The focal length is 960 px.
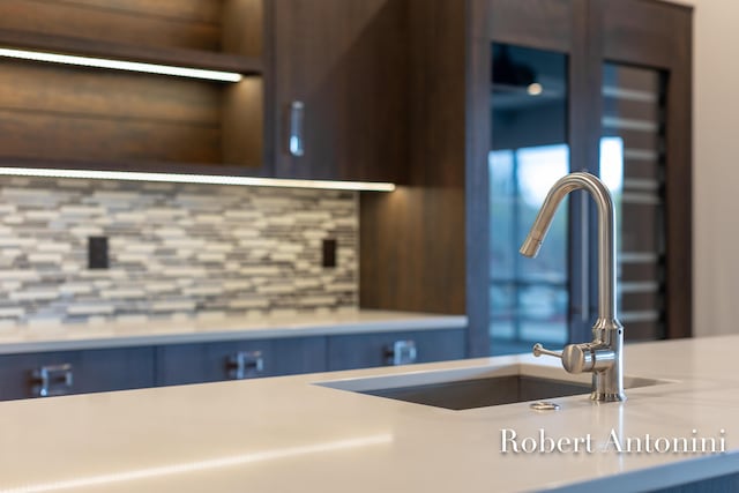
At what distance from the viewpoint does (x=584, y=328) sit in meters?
4.20

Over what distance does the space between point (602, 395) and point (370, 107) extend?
2434mm

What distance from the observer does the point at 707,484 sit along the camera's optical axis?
4.47 feet

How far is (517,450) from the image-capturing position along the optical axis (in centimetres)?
125

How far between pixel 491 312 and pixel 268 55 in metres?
1.34

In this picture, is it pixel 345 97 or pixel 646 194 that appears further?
pixel 646 194

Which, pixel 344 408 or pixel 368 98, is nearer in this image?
pixel 344 408

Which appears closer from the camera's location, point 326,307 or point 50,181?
point 50,181

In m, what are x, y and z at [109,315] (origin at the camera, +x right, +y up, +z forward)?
(-0.98, -0.26, 3.60)

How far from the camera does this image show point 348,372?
2.06 m

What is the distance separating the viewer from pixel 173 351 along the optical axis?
3.07m

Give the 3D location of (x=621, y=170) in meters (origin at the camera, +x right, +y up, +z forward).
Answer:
(1.18, 0.36, 4.46)

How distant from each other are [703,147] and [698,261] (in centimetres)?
56

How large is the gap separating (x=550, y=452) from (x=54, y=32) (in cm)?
282

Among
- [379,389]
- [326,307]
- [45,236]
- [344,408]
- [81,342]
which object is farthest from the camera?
[326,307]

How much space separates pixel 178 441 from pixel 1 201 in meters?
2.35

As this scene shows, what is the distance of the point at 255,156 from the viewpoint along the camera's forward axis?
3.63m

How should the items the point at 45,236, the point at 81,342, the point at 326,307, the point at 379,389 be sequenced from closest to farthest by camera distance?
the point at 379,389, the point at 81,342, the point at 45,236, the point at 326,307

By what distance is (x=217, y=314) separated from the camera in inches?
153

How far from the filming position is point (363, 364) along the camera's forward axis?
3.50 meters

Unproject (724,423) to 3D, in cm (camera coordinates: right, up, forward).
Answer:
(54, -27, 146)

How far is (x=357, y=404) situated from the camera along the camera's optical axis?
1631mm

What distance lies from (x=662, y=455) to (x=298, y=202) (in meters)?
3.01
